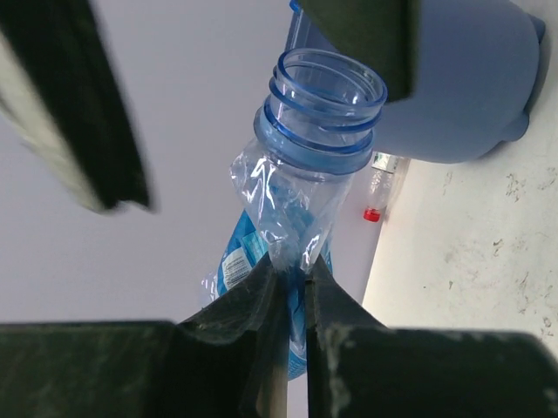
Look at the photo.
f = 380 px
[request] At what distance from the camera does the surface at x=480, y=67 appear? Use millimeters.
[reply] 364 mm
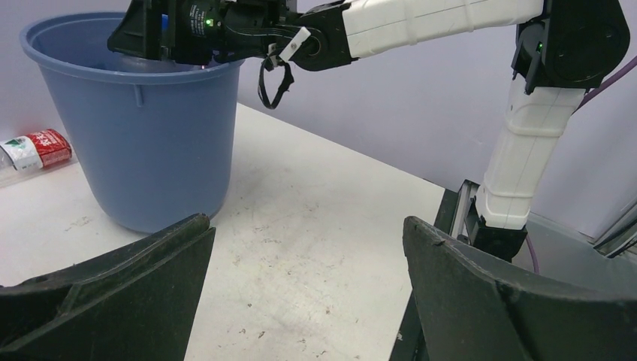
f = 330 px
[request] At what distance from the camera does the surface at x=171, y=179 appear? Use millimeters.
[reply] 425 mm
